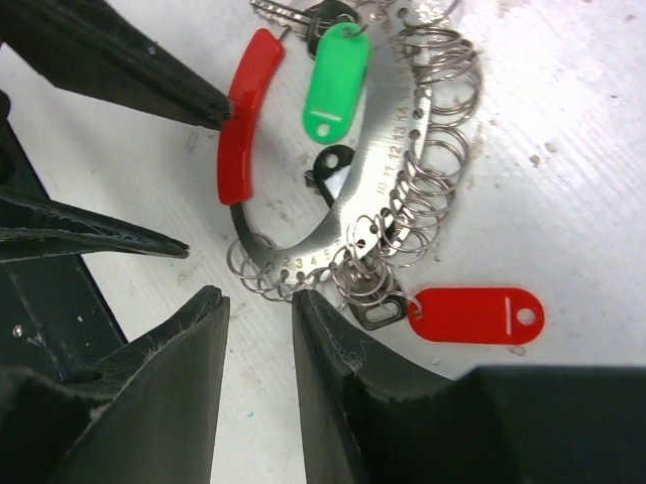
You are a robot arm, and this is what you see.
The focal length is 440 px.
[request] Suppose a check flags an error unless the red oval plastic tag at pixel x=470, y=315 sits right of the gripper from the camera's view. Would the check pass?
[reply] Yes.
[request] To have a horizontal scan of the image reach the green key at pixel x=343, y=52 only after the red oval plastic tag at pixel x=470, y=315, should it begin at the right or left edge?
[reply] Right.
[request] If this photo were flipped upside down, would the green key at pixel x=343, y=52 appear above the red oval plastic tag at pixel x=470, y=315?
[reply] No.
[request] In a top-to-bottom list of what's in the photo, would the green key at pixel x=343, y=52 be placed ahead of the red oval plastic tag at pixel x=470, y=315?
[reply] Yes.
